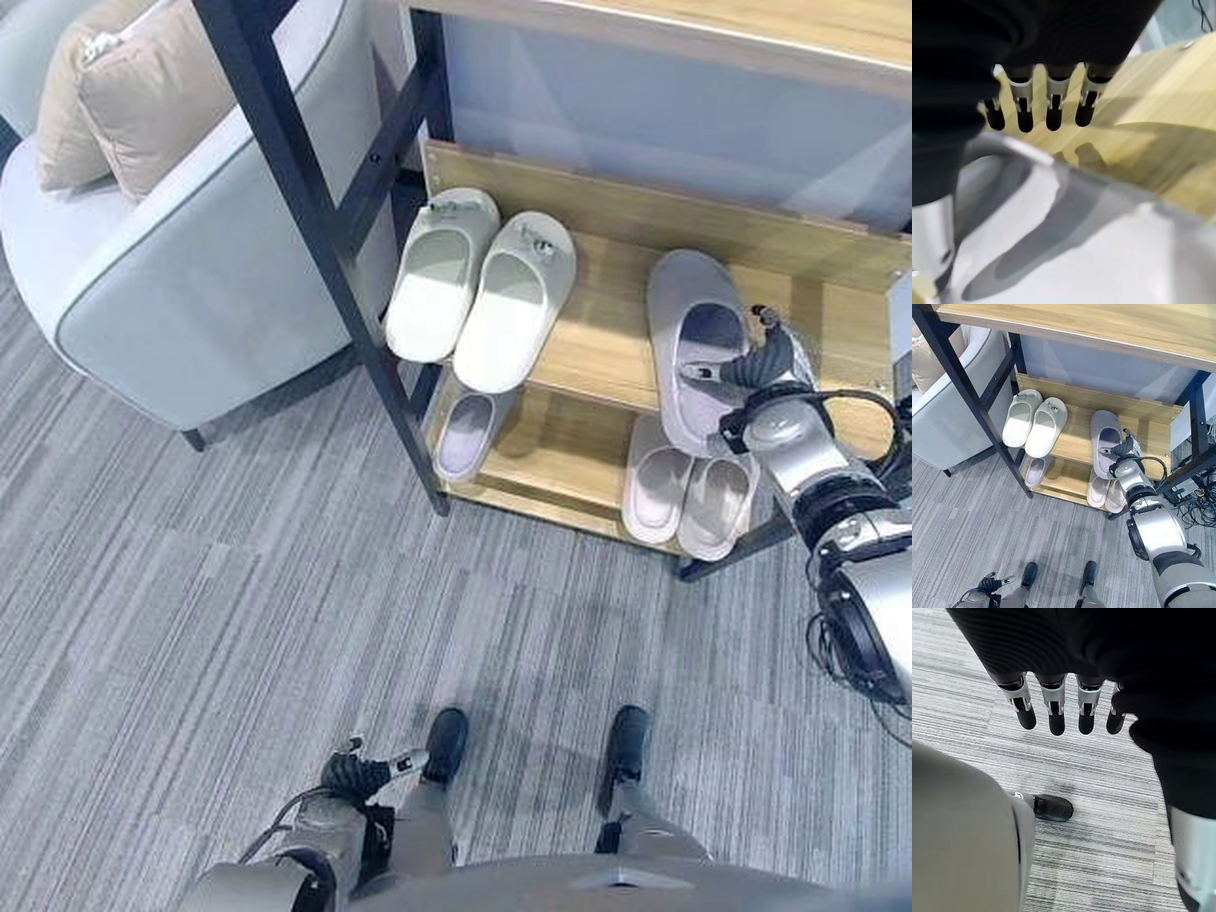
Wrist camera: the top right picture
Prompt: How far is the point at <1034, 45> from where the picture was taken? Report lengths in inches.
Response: 2.6 in

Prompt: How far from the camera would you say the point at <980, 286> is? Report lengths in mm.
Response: 97 mm

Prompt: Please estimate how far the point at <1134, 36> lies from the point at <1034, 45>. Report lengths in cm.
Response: 3.6 cm

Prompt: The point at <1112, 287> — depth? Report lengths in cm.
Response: 8.2 cm

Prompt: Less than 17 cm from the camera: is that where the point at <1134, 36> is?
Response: Yes

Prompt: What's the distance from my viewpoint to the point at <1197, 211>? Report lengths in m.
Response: 0.109 m

